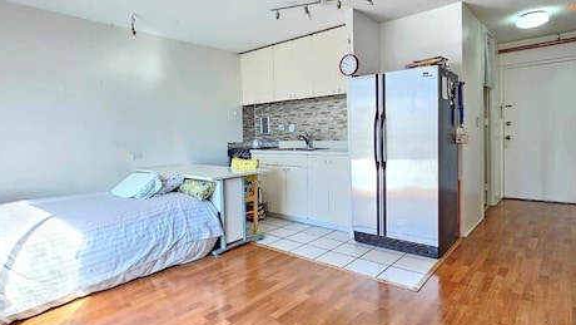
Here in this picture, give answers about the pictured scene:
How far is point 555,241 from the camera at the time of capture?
3.38m

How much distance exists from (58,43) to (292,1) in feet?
7.62

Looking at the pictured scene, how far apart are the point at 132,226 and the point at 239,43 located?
2.88 metres

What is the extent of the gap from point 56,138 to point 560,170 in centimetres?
637

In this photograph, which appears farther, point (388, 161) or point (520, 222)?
point (520, 222)

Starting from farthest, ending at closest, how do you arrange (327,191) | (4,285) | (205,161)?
(205,161)
(327,191)
(4,285)

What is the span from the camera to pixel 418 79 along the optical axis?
2.96 meters

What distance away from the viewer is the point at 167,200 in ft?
9.70

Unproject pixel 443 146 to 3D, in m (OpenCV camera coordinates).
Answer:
(1.37, -0.15, 3.03)

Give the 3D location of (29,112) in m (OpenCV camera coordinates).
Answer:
(-2.40, -0.47, 3.05)

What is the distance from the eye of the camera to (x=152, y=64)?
157 inches

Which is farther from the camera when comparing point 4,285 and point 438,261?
point 438,261

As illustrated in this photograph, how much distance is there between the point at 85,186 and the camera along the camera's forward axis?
3.45m

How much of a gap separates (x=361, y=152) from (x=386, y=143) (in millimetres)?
278

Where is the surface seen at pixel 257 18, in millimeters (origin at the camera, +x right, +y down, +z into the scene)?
(-330, -1530, 3549)

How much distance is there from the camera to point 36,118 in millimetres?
3097

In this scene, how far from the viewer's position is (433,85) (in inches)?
114

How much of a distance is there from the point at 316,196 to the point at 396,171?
1121mm

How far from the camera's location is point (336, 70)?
397 cm

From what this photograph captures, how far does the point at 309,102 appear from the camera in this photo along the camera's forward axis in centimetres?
471

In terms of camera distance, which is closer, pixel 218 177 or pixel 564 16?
pixel 218 177

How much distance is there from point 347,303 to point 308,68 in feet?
9.48

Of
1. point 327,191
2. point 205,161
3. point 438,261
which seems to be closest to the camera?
point 438,261
